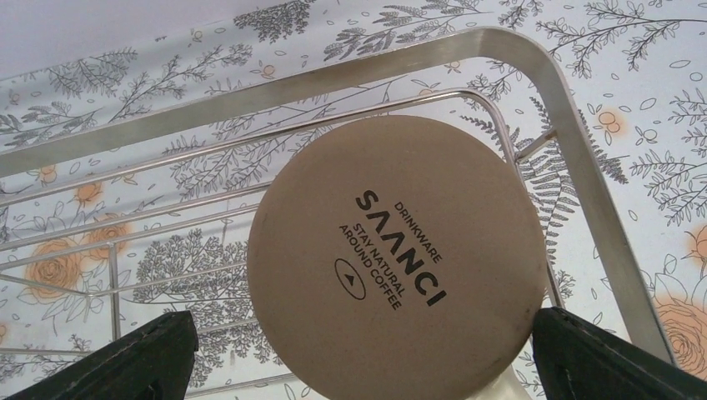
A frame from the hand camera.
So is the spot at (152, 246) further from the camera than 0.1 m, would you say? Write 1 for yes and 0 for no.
1
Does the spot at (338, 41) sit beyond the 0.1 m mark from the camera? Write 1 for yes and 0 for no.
1
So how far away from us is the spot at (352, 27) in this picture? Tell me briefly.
The depth is 0.243 m.
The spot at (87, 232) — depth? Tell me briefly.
The depth is 0.235 m.
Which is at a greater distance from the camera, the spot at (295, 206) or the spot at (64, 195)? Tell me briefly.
Farther: the spot at (64, 195)
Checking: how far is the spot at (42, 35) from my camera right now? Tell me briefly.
Close to 0.251 m.
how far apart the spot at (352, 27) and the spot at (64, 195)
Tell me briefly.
Roughly 0.227 m.
